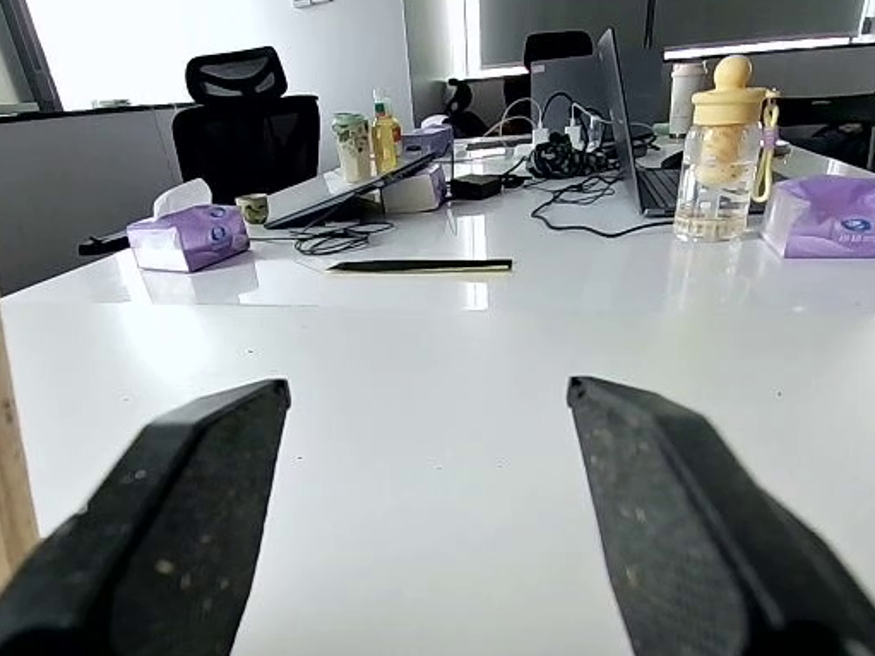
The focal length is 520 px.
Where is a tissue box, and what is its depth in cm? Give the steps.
Pixel: (190, 238)
Endpoints: (181, 211), (197, 269)
Span in the image = √((197 - 181)² + (269 - 211)²) = 60 px
Real span ≈ 7.6 cm
Distance from the camera = focal length × real span / span in the image = 520 × 7.6 / 60 = 65.9 cm
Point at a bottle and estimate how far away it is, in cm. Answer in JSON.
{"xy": [723, 136], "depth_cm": 55.6}
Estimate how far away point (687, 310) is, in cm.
43.6
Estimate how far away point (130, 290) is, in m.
0.614
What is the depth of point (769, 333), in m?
0.388
